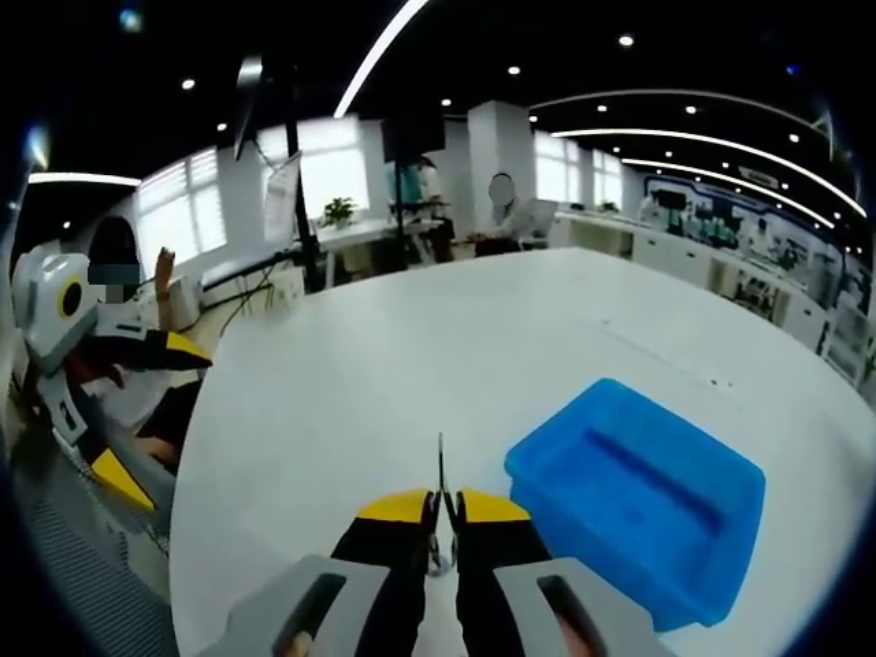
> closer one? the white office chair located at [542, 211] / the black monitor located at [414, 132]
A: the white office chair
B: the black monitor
B: the black monitor
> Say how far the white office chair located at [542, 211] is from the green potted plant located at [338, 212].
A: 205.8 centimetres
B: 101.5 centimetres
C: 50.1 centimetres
A: 205.8 centimetres
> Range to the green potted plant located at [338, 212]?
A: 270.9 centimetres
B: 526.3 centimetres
A: 270.9 centimetres
